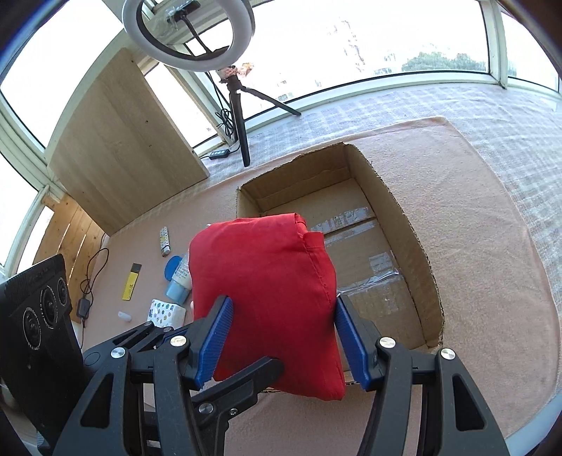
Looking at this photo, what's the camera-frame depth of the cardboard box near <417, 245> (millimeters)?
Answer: 161 millimeters.
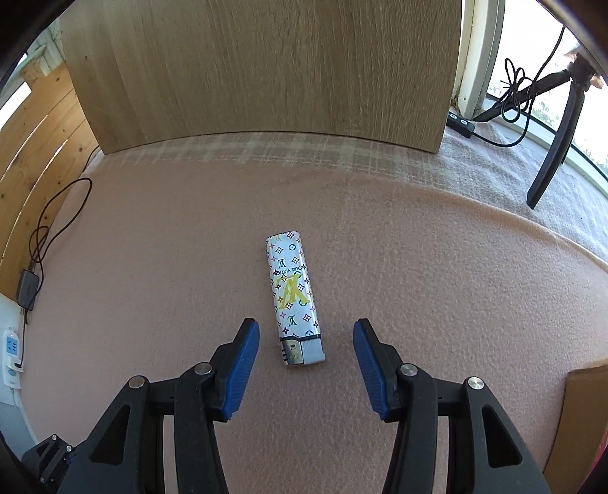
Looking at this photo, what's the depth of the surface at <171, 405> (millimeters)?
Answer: 61 millimeters.
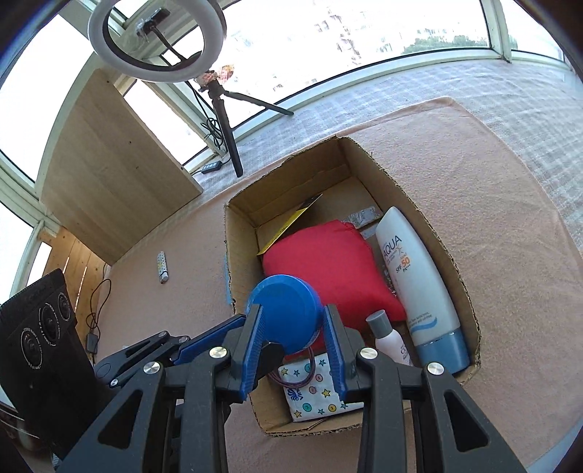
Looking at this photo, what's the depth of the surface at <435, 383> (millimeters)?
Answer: 56 millimeters.
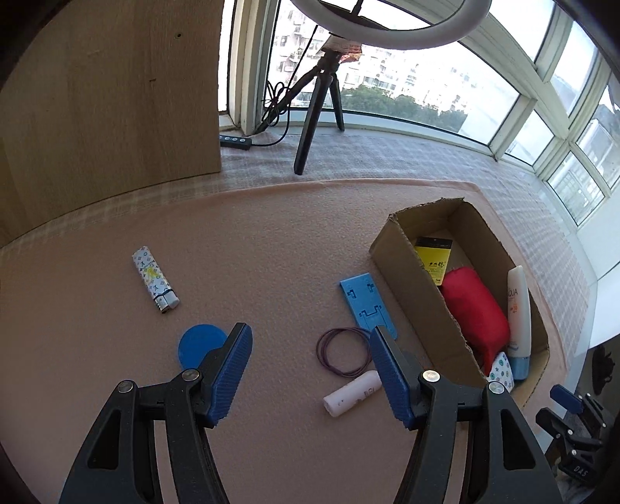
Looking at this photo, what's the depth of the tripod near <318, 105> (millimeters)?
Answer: 285 millimeters.
